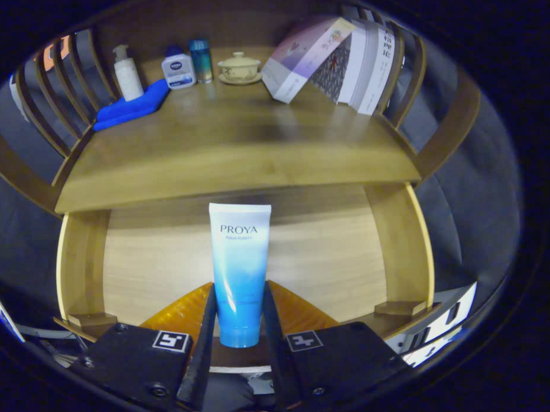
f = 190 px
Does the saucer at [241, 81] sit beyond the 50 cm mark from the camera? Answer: No.
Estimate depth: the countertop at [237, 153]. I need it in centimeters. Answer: Its depth is about 19.9 cm.
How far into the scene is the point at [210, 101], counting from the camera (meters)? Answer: Maybe 0.261 m.
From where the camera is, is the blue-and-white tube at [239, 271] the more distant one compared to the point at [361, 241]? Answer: No.
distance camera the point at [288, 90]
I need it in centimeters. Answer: That's 24.4 cm.
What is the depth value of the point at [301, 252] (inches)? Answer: Maybe 10.3 in.
